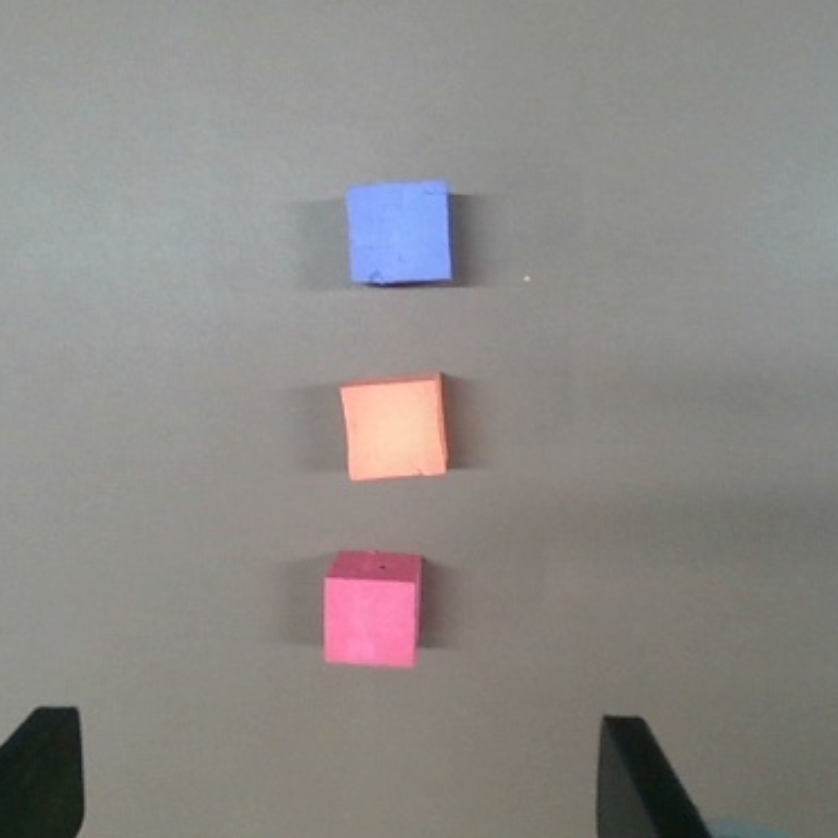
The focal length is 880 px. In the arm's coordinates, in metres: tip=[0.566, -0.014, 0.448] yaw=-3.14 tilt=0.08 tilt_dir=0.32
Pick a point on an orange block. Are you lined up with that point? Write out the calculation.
Orange block: at (395, 426)
Spot straight below the gripper: (430, 461)
Gap right in the picture ≈ -0.022 m
Gap up in the picture ≈ 0.022 m
Picture right, in the arm's axes = (cos(yaw), sin(yaw)) = (cos(-3.14), sin(-3.14)) = (-1.000, -0.002)
Picture up, in the arm's axes = (-sin(yaw), cos(yaw)) = (0.002, -1.000)
Move = gap right * picture right + gap up * picture up = -0.022 * (-1.000, -0.002) + 0.022 * (0.002, -1.000) = (0.022, -0.022) m
New position = tip + move = (0.566, -0.014) + (0.022, -0.022) = (0.588, -0.036) m
Distance to move = sqrt(0.022^2 + (-0.022)^2) = 0.031 m
Lined up (within 0.02 m)? 0.031 >= 0.02, so no
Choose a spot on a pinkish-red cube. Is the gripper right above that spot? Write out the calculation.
Pinkish-red cube: at (372, 605)
Spot straight below the gripper: (430, 461)
Gap right in the picture ≈ -0.040 m
Gap up in the picture ≈ -0.097 m
Picture right, in the arm's axes = (cos(yaw), sin(yaw)) = (cos(-3.14), sin(-3.14)) = (-1.000, -0.002)
Picture up, in the arm's axes = (-sin(yaw), cos(yaw)) = (0.002, -1.000)
Move = gap right * picture right + gap up * picture up = -0.040 * (-1.000, -0.002) + (-0.097) * (0.002, -1.000) = (0.040, 0.097) m
New position = tip + move = (0.566, -0.014) + (0.040, 0.097) = (0.606, 0.083) m
Distance to move = sqrt(0.040^2 + 0.097^2) = 0.105 m
Lined up (within 0.02 m)? 0.105 >= 0.02, so no
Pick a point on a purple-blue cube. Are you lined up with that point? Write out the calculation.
Purple-blue cube: at (402, 234)
Spot straight below the gripper: (430, 461)
Gap right in the picture ≈ -0.016 m
Gap up in the picture ≈ 0.140 m
Picture right, in the arm's axes = (cos(yaw), sin(yaw)) = (cos(-3.14), sin(-3.14)) = (-1.000, -0.002)
Picture up, in the arm's axes = (-sin(yaw), cos(yaw)) = (0.002, -1.000)
Move = gap right * picture right + gap up * picture up = -0.016 * (-1.000, -0.002) + 0.140 * (0.002, -1.000) = (0.016, -0.140) m
New position = tip + move = (0.566, -0.014) + (0.016, -0.140) = (0.582, -0.154) m
Distance to move = sqrt(0.016^2 + (-0.140)^2) = 0.141 m
Lined up (within 0.02 m)? 0.141 >= 0.02, so no
